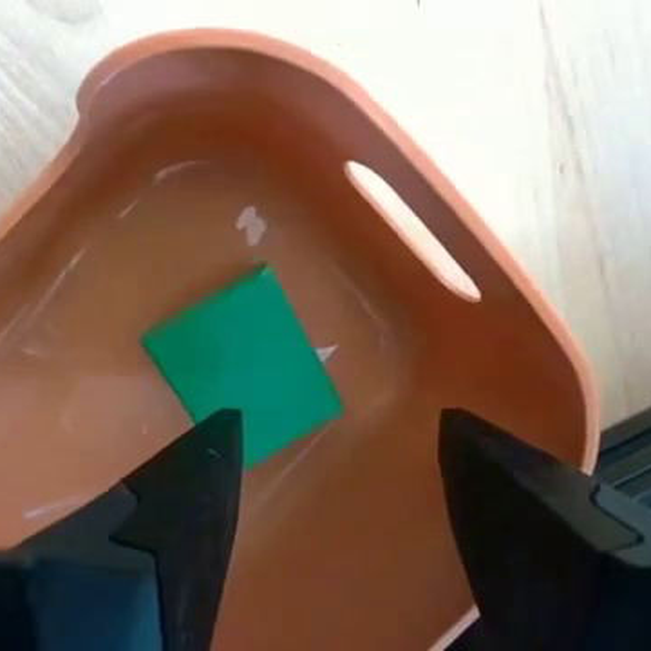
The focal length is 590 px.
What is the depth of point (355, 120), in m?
0.084
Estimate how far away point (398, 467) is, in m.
0.144
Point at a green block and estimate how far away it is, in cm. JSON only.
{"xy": [232, 351], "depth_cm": 13.6}
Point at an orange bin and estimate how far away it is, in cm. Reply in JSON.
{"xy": [11, 405], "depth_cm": 13.7}
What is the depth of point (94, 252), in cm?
13.1
